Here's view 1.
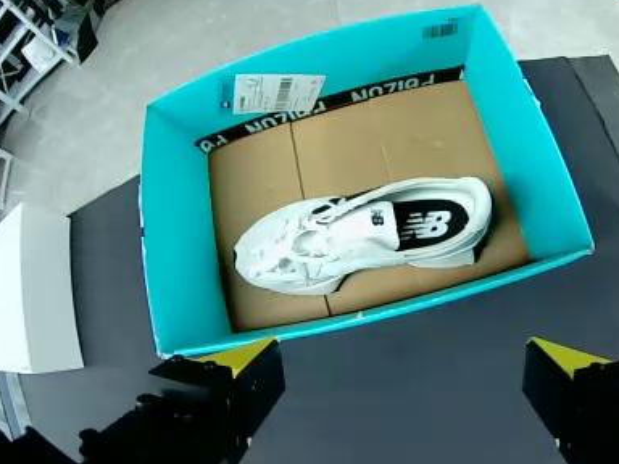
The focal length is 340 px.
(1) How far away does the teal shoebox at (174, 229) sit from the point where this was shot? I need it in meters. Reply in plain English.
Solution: The teal shoebox at (174, 229) lies at roughly 0.379 meters from the camera.
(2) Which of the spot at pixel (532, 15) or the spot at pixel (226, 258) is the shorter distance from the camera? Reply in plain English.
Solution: Depth-wise, of the spot at pixel (532, 15) and the spot at pixel (226, 258), the nearer is the spot at pixel (226, 258).
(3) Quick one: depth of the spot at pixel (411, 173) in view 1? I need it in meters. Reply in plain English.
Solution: Relative to the camera, the spot at pixel (411, 173) in view 1 sits at a depth of 0.404 meters.
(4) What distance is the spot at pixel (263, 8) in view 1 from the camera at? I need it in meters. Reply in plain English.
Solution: The image puts the spot at pixel (263, 8) in view 1 at a depth of 1.623 meters.
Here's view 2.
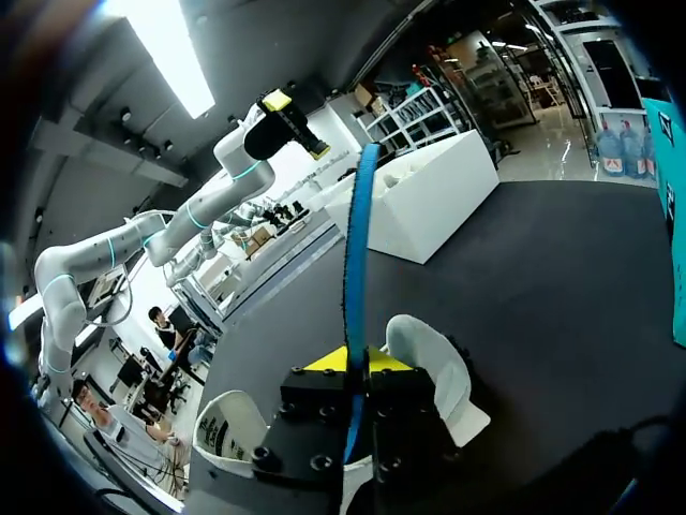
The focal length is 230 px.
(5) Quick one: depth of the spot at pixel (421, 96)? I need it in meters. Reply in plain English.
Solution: The spot at pixel (421, 96) sits 2.525 meters from the camera.
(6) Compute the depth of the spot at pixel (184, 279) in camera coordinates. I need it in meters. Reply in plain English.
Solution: The distance from the camera to the spot at pixel (184, 279) is 1.454 meters.
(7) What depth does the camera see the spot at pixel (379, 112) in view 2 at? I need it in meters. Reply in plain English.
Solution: The spot at pixel (379, 112) in view 2 sits 3.729 meters from the camera.
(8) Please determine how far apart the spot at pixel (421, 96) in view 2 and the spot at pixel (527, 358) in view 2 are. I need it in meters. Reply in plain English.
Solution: The distance of the spot at pixel (421, 96) in view 2 from the spot at pixel (527, 358) in view 2 is about 3.555 meters.
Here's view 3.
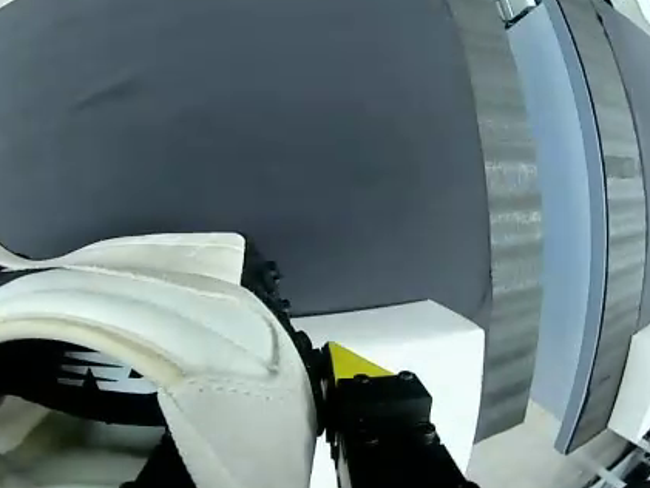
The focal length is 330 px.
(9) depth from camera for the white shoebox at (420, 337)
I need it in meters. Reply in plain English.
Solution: The depth of the white shoebox at (420, 337) is 0.315 meters.
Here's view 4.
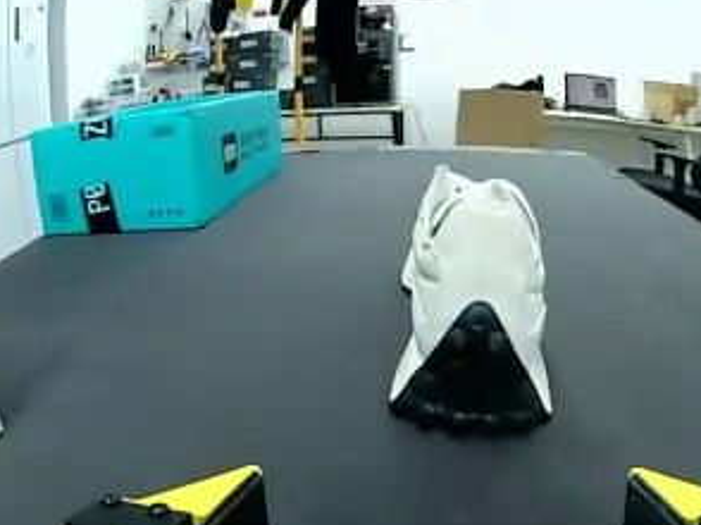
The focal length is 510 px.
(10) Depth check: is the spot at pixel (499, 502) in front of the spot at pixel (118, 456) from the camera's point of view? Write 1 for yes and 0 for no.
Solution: 1
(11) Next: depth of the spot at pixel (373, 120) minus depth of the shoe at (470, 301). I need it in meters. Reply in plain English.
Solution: Along the depth axis, the spot at pixel (373, 120) lies beyond the shoe at (470, 301) by 3.207 meters.
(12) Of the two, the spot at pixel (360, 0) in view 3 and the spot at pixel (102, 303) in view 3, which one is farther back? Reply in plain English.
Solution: Of the spot at pixel (360, 0) in view 3 and the spot at pixel (102, 303) in view 3, the camera is farther from the spot at pixel (360, 0) in view 3.
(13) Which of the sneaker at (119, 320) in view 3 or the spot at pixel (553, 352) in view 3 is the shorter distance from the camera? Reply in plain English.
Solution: Depth-wise, of the sneaker at (119, 320) in view 3 and the spot at pixel (553, 352) in view 3, the nearer is the sneaker at (119, 320) in view 3.
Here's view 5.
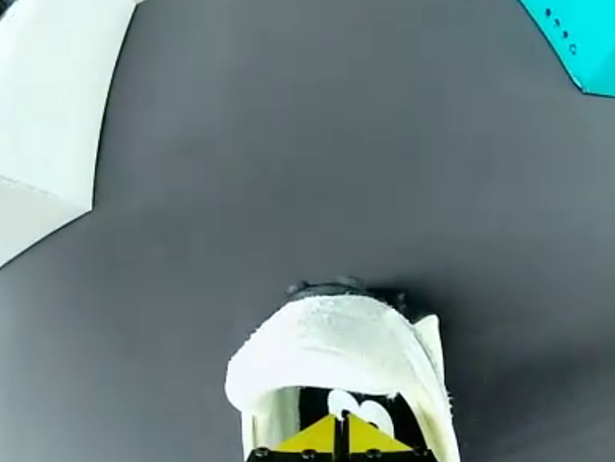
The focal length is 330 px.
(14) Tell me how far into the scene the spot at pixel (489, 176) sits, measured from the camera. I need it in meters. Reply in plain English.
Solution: Measured from the camera, the spot at pixel (489, 176) is 0.179 meters away.
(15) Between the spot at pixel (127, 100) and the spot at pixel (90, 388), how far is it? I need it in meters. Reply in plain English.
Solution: Measured point to point, the spot at pixel (90, 388) and the spot at pixel (127, 100) are 0.258 meters apart.
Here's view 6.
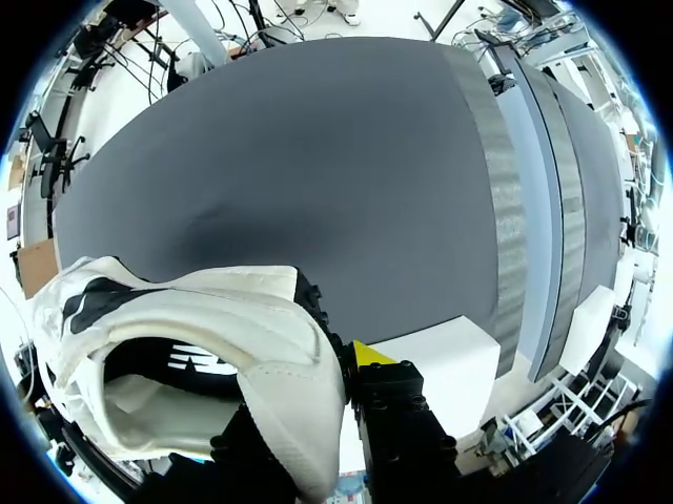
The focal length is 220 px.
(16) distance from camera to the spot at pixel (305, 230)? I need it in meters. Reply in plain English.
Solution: In this image, the depth of the spot at pixel (305, 230) is roughly 0.387 meters.
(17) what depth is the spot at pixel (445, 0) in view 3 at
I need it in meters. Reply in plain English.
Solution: The spot at pixel (445, 0) in view 3 is at a depth of 0.431 meters.
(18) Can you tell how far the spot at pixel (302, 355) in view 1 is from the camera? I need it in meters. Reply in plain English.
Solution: The estimated depth of the spot at pixel (302, 355) in view 1 from the camera is 0.410 meters.
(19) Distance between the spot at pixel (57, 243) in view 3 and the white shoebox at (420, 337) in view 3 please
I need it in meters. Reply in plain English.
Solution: The distance separating the spot at pixel (57, 243) in view 3 and the white shoebox at (420, 337) in view 3 is roughly 0.513 meters.
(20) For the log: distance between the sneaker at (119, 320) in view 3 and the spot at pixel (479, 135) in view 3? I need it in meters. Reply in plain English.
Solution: Measured point to point, the sneaker at (119, 320) in view 3 and the spot at pixel (479, 135) in view 3 are 0.517 meters apart.
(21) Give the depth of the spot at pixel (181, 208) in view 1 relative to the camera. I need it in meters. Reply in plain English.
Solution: The distance from the camera to the spot at pixel (181, 208) in view 1 is 0.404 meters.
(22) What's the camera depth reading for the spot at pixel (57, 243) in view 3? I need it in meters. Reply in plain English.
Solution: The range from the camera to the spot at pixel (57, 243) in view 3 is 0.374 meters.
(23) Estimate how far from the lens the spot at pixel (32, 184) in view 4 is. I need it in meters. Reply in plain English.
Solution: The image puts the spot at pixel (32, 184) in view 4 at a depth of 2.893 meters.
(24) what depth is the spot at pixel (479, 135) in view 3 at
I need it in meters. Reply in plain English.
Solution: The distance between the lens and the spot at pixel (479, 135) in view 3 is 0.450 meters.
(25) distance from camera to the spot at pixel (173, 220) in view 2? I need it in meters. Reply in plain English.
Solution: Looking through the camera, the spot at pixel (173, 220) in view 2 is about 0.463 meters away.
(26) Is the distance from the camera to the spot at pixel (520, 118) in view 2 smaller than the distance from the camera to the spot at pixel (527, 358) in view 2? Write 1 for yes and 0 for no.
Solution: 0
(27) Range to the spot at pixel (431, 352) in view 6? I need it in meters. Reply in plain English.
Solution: In camera coordinates, the spot at pixel (431, 352) in view 6 has a depth of 0.348 meters.
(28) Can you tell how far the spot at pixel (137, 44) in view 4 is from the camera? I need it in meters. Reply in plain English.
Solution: Measured from the camera, the spot at pixel (137, 44) in view 4 is 3.422 meters away.
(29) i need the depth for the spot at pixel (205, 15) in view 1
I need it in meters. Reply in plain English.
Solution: From where the picture was taken, the spot at pixel (205, 15) in view 1 is about 1.773 meters away.
